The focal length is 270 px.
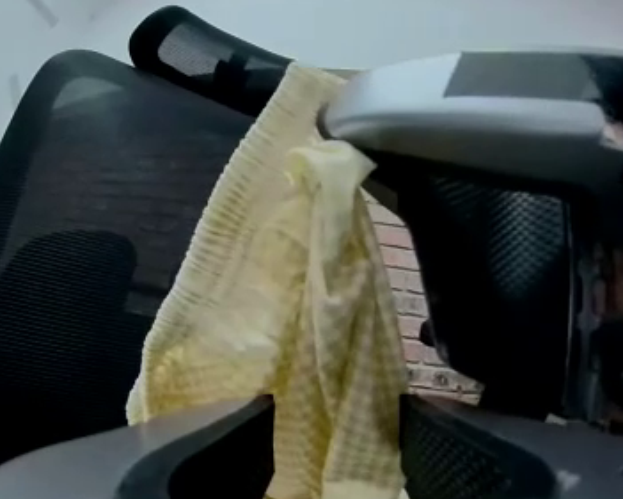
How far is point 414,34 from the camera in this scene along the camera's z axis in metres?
0.74

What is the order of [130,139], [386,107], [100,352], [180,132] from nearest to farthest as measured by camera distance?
[386,107], [100,352], [130,139], [180,132]

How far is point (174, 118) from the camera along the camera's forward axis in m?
0.36

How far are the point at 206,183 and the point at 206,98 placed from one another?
198 mm

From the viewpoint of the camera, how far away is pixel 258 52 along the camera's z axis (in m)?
0.48

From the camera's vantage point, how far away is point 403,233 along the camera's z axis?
0.70 metres

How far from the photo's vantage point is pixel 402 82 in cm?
7.7

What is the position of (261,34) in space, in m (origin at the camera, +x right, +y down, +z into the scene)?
(-0.198, -0.794, 0.851)

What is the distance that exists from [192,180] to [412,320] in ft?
1.88

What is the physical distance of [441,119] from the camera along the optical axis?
0.217 ft

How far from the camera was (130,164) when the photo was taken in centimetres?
29.8

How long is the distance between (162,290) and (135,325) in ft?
0.15

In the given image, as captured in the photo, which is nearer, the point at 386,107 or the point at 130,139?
the point at 386,107

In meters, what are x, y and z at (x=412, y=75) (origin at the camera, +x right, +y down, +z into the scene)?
(0.032, -0.058, 0.076)

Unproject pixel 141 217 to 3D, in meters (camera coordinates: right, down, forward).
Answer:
(-0.195, -0.038, 0.283)

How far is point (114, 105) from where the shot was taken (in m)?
0.31

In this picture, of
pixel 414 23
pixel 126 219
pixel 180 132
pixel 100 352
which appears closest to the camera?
pixel 100 352

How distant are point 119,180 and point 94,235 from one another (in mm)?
74

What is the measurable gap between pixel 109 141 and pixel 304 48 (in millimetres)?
758

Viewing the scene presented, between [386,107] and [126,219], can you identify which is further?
[126,219]

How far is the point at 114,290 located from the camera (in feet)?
0.80

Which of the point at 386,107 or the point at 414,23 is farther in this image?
the point at 414,23

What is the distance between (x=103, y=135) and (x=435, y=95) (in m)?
0.39
